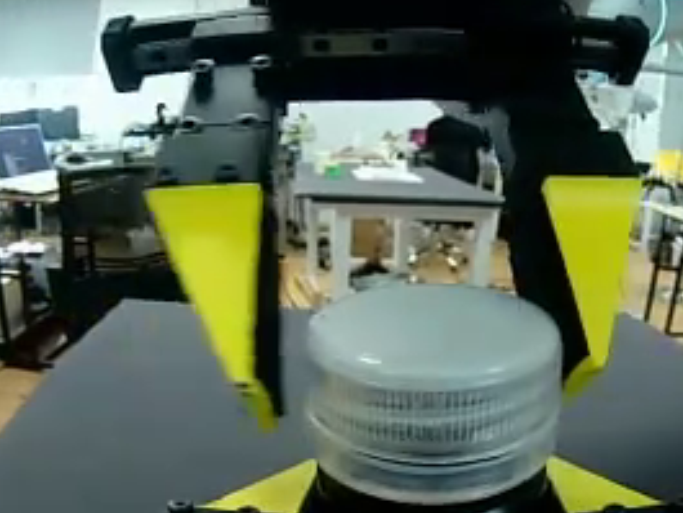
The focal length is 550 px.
measured depth of point (377, 426):
7 cm.
point (521, 406) depth (from camera):
7 cm.
farther from lens, point (496, 109) or point (42, 403):
Point (42, 403).
range to point (192, 480):
33 cm.
measured distance point (496, 109) to point (521, 406):
8 cm.
